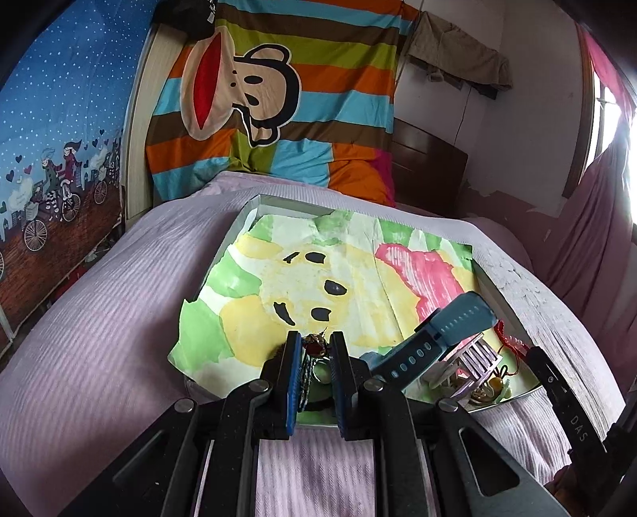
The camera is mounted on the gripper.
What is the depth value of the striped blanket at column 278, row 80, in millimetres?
1013 mm.
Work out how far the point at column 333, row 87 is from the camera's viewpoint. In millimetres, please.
1066 mm.
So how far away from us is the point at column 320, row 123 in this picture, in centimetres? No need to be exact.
111 cm.
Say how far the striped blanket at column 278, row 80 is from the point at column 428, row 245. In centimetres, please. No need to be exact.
130 cm.
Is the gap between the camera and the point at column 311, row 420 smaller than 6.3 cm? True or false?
False.
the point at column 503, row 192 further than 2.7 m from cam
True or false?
False.
